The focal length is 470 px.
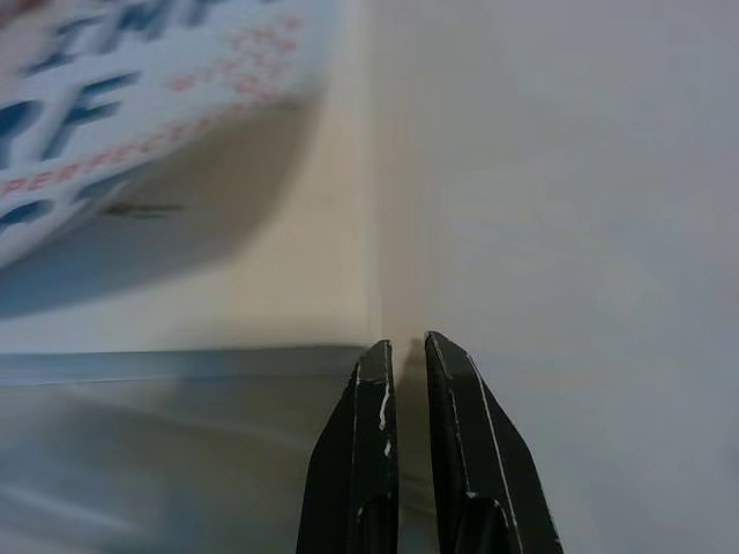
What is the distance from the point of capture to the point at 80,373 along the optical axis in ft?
0.357

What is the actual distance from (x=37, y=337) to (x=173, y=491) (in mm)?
50

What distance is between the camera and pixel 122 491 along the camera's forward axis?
10.1cm

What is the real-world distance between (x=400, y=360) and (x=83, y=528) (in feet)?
0.249

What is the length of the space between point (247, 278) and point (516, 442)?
6.9cm

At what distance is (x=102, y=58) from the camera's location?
5.76 inches

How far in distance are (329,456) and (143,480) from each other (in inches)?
2.13

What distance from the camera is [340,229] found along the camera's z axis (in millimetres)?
117

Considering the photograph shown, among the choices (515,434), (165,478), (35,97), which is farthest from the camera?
(35,97)

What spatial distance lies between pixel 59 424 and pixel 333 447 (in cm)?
7.3

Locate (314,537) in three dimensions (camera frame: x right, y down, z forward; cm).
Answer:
(-0.8, 3.4, 6.1)

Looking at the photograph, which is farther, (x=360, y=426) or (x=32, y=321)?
(x=32, y=321)

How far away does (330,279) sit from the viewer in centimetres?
11.2

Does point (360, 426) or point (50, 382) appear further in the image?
point (50, 382)

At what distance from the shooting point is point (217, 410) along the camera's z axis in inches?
4.04

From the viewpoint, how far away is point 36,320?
0.111 metres

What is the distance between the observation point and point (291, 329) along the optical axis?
0.107 meters

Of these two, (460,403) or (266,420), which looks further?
(266,420)

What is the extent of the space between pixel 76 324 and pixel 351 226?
69 mm

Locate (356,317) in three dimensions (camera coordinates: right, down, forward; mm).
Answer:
(-4, 9, 107)

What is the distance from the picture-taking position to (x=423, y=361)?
4.04 inches

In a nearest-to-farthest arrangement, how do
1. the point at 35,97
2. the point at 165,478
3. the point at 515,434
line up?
the point at 515,434 → the point at 165,478 → the point at 35,97

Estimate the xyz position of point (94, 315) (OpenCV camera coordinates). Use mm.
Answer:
(-65, 9, 110)
